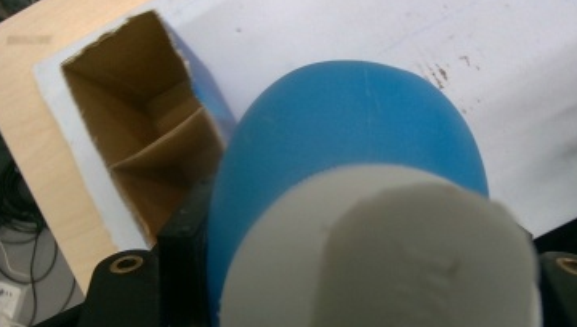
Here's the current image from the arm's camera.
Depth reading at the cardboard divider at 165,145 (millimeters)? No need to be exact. 314
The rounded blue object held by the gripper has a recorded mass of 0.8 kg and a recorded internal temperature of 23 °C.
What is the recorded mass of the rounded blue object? The recorded mass of the rounded blue object is 0.8 kg.
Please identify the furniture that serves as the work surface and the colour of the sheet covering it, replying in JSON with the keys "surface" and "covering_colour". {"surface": "wooden table", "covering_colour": "white"}
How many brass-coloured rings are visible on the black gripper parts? Two rings
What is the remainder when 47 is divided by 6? The remainder when 47 is divided by 6 is 5.
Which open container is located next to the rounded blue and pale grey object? A cardboard box
